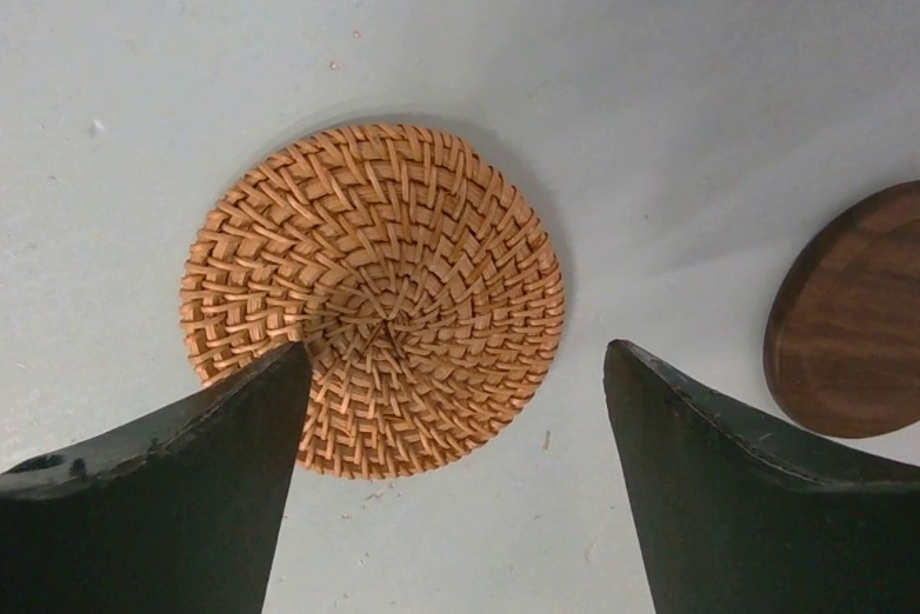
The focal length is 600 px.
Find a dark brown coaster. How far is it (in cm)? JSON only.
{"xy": [895, 307], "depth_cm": 18.3}
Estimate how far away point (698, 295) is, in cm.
17.4
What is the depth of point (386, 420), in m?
0.165
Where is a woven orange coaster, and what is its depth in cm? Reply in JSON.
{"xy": [371, 297], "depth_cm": 15.0}
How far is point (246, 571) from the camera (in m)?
0.105
